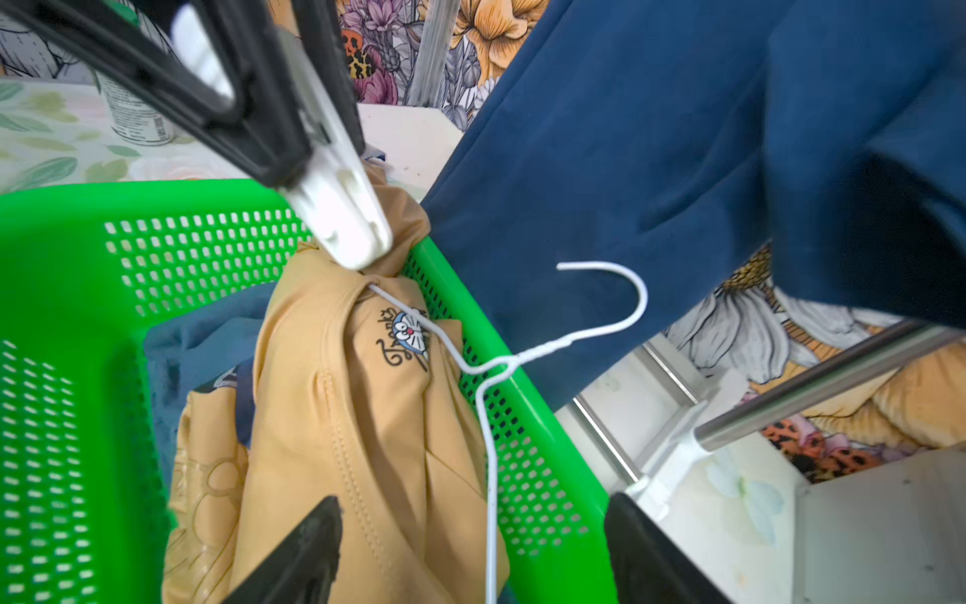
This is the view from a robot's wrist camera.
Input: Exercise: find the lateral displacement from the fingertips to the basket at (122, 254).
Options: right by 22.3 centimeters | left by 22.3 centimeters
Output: left by 22.3 centimeters
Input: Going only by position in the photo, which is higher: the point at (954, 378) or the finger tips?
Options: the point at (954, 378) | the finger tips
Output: the point at (954, 378)
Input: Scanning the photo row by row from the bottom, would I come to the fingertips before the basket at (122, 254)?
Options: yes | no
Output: yes
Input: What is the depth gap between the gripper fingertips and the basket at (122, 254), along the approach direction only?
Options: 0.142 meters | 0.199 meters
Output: 0.142 meters
